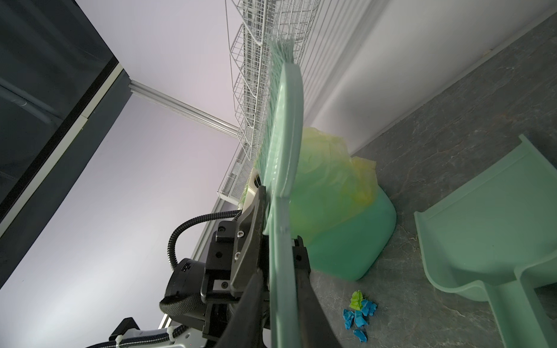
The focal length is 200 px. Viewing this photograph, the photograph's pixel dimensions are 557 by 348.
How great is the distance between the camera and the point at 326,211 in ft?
1.04

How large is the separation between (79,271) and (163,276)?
1.041ft

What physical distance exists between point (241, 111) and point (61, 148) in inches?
68.53

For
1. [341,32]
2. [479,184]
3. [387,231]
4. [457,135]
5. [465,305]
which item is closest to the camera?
[465,305]

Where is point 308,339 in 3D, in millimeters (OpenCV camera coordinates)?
(9, 47, 62)

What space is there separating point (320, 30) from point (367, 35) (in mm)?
95

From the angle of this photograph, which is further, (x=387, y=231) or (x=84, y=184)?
(x=84, y=184)

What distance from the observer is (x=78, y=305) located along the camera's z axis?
2.558 feet

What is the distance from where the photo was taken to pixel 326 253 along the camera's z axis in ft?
1.17

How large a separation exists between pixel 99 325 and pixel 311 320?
1.11m

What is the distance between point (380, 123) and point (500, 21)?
0.27 m

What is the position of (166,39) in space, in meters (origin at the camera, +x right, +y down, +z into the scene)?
(-0.340, -0.381, 0.601)

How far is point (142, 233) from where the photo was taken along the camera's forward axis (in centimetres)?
83.6

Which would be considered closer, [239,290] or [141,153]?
[239,290]

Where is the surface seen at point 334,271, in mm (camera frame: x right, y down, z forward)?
(106, 171, 382)

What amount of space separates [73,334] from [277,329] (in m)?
1.15

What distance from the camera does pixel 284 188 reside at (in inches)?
4.24

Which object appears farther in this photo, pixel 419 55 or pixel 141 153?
pixel 141 153

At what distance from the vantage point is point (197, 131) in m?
0.92

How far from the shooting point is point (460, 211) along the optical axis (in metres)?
0.25

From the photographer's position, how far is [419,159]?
356mm

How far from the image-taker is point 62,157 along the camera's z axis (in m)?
1.61

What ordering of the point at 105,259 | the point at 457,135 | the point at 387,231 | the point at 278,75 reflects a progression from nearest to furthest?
the point at 278,75 → the point at 457,135 → the point at 387,231 → the point at 105,259
